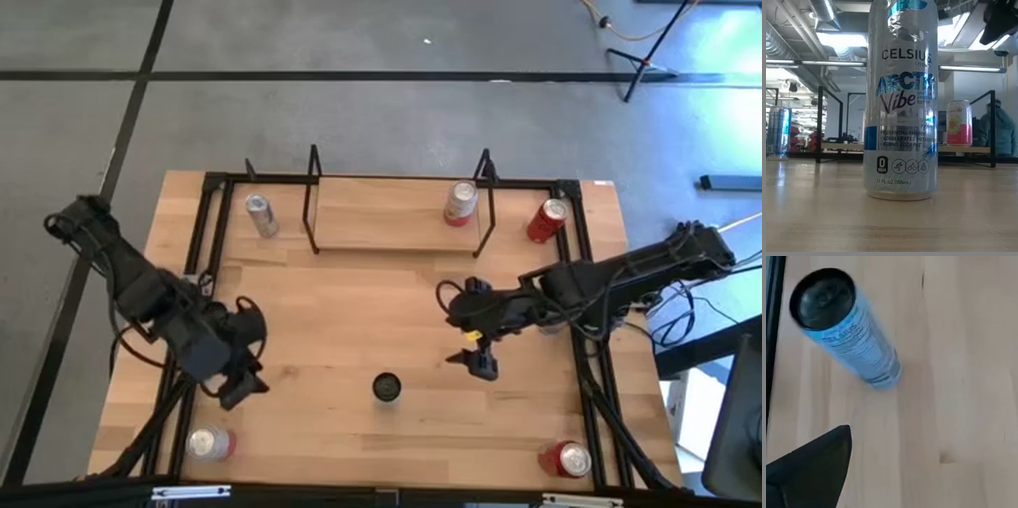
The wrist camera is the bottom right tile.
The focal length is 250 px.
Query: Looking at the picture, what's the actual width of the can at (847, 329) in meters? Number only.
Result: 0.046
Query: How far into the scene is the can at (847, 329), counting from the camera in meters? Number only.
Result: 0.185
